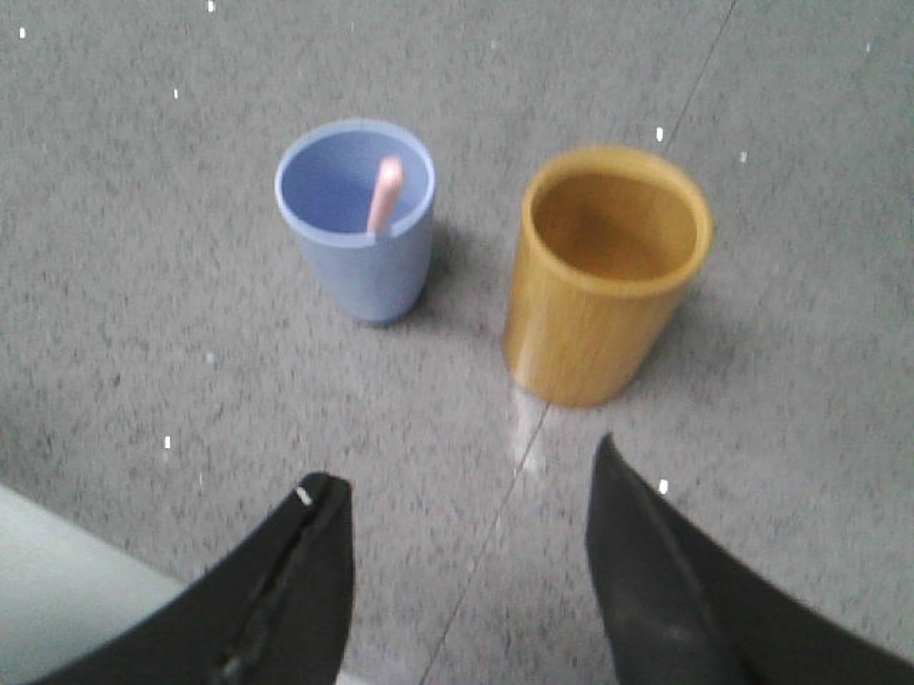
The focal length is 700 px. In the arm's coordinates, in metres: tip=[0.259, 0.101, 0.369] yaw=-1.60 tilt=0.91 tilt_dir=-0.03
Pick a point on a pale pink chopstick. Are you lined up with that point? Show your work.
Pale pink chopstick: pixel (384, 196)
Spot straight below the gripper: (477, 676)
Offset right in the picture ≈ -0.028 m
Offset up in the picture ≈ 0.137 m
Picture right, in the arm's axes = (cos(yaw), sin(yaw)) = (cos(-1.60), sin(-1.60)) = (-0.029, -1.000)
Picture up, in the arm's axes = (-sin(yaw), cos(yaw)) = (1.000, -0.029)
Move = offset right × picture right + offset up × picture up = -0.028 × (-0.029, -1.000) + 0.137 × (1.000, -0.029) = (0.138, 0.024) m
Goal = tip + move = (0.259, 0.101) + (0.138, 0.024) = (0.397, 0.125) m
Length of the move = √(0.138² + 0.024²) = 0.140 m
Lined up (within 0.02 m)? 0.140 ≥ 0.02, so no
